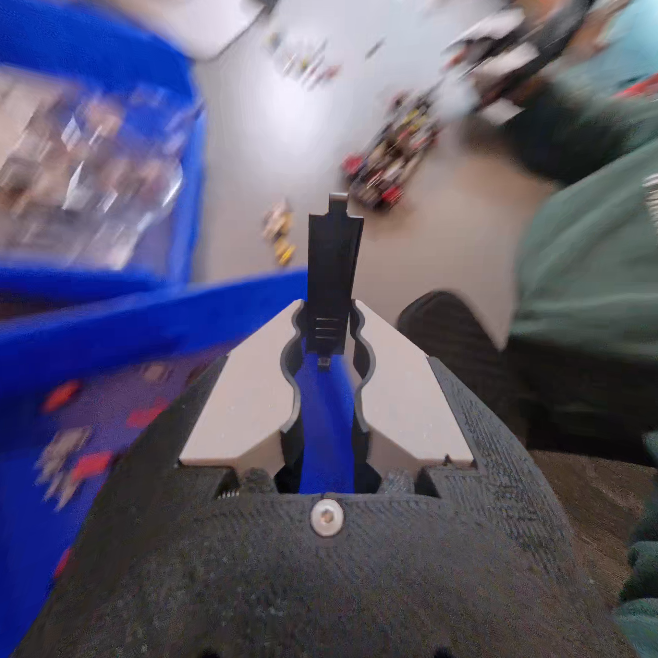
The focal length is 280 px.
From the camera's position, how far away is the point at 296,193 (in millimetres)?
356

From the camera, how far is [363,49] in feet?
1.502

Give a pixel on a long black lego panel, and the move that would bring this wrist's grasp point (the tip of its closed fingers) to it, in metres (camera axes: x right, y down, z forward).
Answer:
[332,265], offset (0.002, -0.015, -0.025)

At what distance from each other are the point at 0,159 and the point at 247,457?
11.54 inches

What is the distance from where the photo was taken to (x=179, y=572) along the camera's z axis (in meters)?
0.043

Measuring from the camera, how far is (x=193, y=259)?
29.7 cm

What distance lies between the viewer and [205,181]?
32.2 centimetres

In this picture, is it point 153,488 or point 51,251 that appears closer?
point 153,488

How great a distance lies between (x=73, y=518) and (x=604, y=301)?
0.555 metres

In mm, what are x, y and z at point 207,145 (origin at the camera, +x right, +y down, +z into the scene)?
(-147, -222, 333)

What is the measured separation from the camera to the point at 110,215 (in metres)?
0.214

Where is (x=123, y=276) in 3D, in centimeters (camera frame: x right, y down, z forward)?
(-13.4, -3.4, 18.0)

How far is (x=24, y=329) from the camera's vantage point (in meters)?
0.156

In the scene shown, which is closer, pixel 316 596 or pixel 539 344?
pixel 316 596

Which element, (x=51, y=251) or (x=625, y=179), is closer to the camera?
(x=51, y=251)

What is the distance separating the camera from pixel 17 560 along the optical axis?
200mm

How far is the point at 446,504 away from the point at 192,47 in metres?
0.534

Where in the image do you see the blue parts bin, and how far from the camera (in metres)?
(142,320), 0.192 metres

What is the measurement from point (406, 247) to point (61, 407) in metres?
0.410
